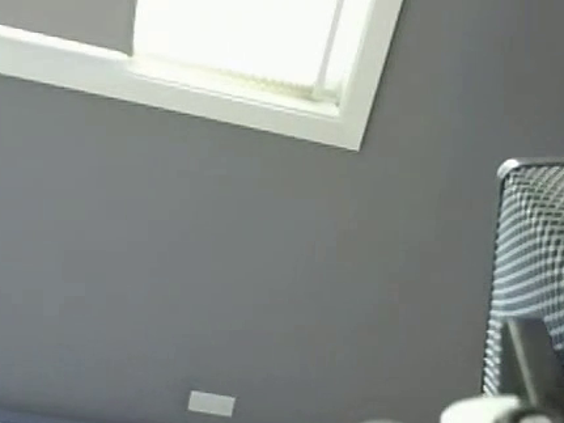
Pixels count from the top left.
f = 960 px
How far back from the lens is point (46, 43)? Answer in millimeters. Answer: 2299
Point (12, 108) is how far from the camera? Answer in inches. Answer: 94.8
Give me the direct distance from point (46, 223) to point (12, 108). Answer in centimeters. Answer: 36.4
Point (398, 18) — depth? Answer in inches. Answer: 83.9
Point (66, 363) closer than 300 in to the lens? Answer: yes
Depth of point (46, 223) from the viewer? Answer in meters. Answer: 2.641
